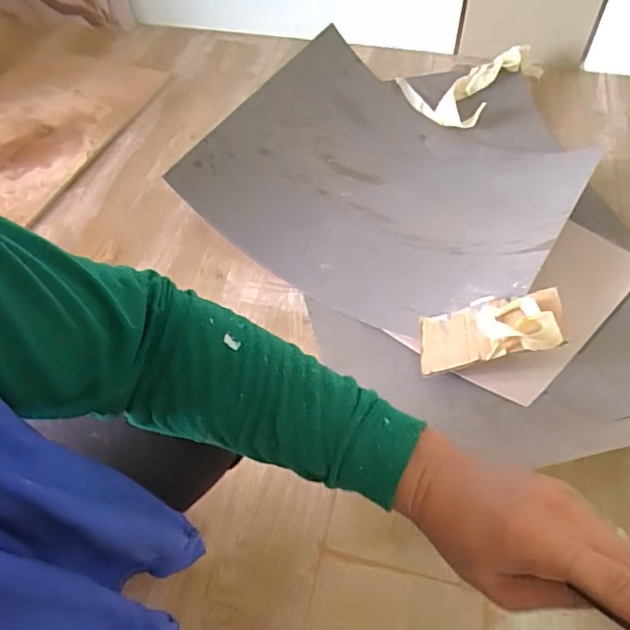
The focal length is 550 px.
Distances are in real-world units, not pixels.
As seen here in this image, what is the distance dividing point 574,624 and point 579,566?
486 mm

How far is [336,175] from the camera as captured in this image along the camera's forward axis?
1081 mm

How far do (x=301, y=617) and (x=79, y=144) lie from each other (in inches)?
41.84

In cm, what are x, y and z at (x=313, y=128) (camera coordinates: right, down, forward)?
(-0.4, -36.9, 107.6)

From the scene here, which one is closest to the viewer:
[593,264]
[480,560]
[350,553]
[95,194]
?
[480,560]

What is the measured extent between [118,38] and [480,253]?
1270 mm

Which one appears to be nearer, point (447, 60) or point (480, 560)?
point (480, 560)

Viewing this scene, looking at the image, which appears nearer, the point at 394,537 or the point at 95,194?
the point at 394,537

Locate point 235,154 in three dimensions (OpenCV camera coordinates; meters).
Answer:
(-0.150, -0.301, 1.020)

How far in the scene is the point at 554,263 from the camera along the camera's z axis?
2.903 feet

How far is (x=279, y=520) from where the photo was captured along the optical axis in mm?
723

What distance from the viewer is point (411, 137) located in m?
1.144

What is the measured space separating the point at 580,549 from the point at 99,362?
0.897ft

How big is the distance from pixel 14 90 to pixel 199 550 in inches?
51.98

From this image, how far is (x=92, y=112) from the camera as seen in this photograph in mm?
1315

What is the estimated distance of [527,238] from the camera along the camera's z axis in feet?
3.019

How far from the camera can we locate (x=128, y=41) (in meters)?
1.551

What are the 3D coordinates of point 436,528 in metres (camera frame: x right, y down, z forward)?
(0.073, 0.128, 0.330)

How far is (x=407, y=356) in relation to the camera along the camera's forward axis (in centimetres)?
85.4

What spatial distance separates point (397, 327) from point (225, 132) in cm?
47.6

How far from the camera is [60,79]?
136.0 cm

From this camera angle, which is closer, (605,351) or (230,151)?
(605,351)

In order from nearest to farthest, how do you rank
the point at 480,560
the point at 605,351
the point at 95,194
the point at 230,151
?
the point at 480,560
the point at 605,351
the point at 230,151
the point at 95,194
